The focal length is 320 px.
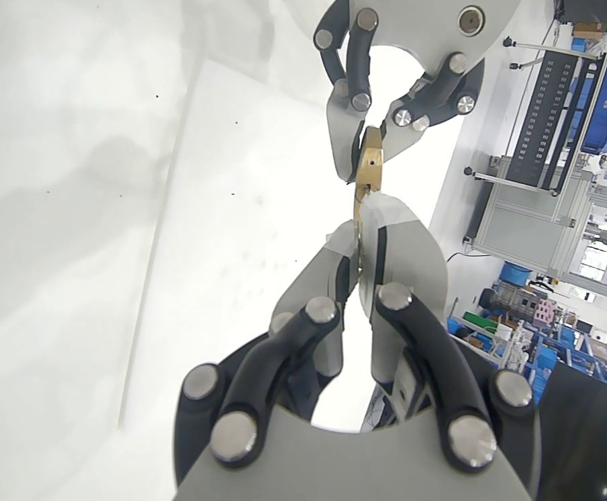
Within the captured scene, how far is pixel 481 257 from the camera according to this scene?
3.756 metres

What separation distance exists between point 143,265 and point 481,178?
2.718 m

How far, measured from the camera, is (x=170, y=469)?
321mm

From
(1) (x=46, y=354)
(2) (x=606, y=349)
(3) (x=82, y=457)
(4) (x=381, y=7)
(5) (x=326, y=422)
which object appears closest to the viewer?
(4) (x=381, y=7)

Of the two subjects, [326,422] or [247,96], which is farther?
[326,422]

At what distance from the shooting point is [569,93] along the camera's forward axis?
77.71 inches

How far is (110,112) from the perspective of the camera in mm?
184

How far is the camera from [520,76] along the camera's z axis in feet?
8.821

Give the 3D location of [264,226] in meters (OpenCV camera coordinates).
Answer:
(-0.032, -0.022, 0.286)

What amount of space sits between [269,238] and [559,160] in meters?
2.813

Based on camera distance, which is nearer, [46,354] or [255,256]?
[46,354]

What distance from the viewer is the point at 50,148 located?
0.173 m

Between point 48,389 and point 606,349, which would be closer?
point 48,389

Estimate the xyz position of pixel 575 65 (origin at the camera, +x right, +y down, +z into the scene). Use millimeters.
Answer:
(1981, -1340, 1919)

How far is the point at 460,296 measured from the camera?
3656mm

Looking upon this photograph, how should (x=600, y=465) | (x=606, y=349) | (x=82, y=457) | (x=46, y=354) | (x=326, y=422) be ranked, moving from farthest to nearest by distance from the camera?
(x=606, y=349) > (x=600, y=465) > (x=326, y=422) > (x=82, y=457) > (x=46, y=354)

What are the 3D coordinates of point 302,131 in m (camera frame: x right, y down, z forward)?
(0.000, -0.106, 0.277)

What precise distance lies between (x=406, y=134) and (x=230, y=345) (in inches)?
9.48

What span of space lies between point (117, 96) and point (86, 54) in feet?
0.082

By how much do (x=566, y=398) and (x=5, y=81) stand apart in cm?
258.0

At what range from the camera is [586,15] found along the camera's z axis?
2805mm

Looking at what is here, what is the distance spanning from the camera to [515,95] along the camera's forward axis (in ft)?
9.067

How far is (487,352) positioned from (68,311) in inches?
140.54
